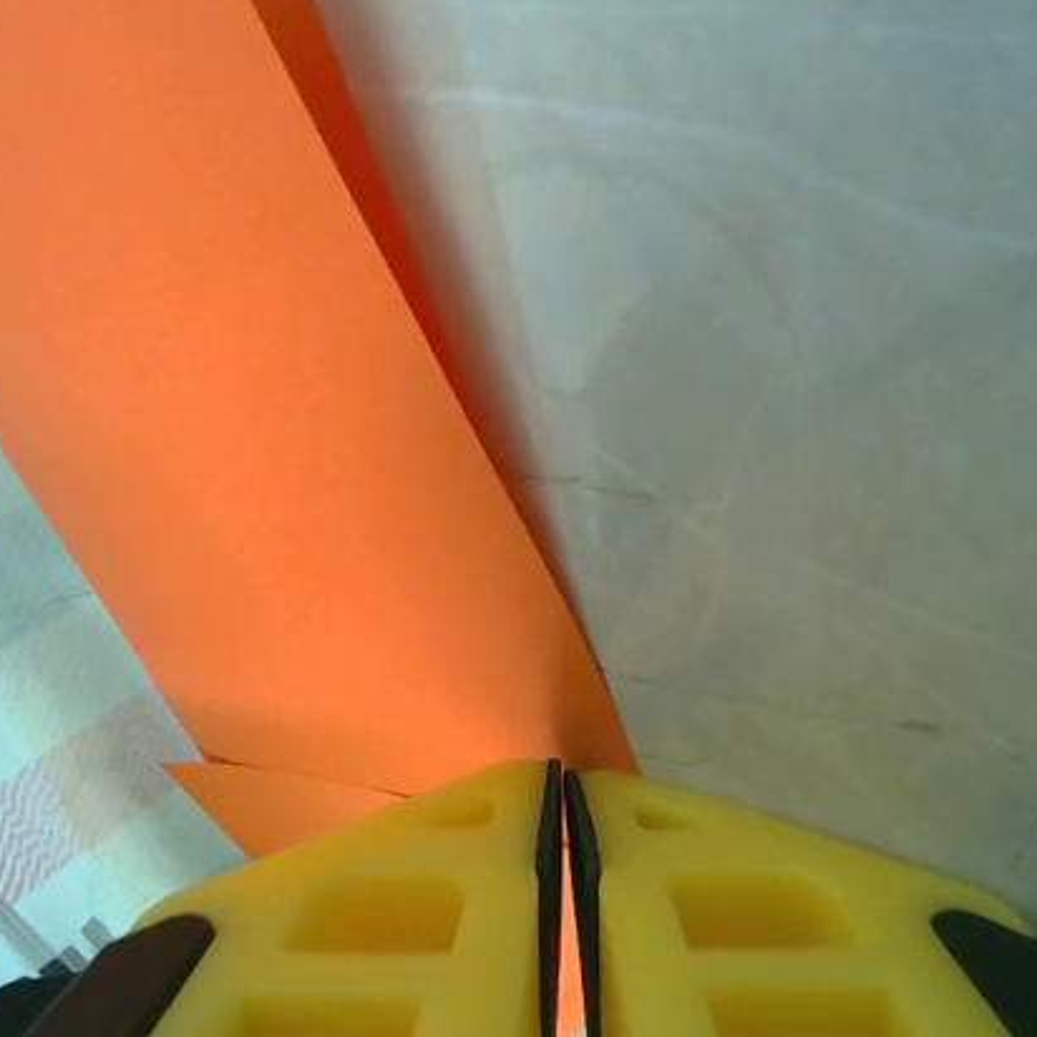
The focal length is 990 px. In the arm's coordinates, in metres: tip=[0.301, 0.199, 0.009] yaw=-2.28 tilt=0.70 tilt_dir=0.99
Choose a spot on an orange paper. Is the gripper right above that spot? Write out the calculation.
Orange paper: pixel (81, 162)
Spot straight below the gripper: (582, 797)
Error right in the image ≈ -0.054 m
Error up in the image ≈ 0.054 m
Image right, in the arm's axes = (cos(yaw), sin(yaw)) = (cos(-2.28), sin(-2.28)) = (-0.651, -0.759)
Image up, in the arm's axes = (-sin(yaw), cos(yaw)) = (0.759, -0.651)
Move = error right * image right + error up * image up = -0.054 * (-0.651, -0.759) + 0.054 * (0.759, -0.651) = (0.076, 0.006) m
New position = tip + move = (0.301, 0.199) + (0.076, 0.006) = (0.377, 0.205) m
Distance to move = sqrt(0.076^2 + 0.006^2) = 0.076 m
Lined up (within 0.02 m)? 0.076 >= 0.02, so no
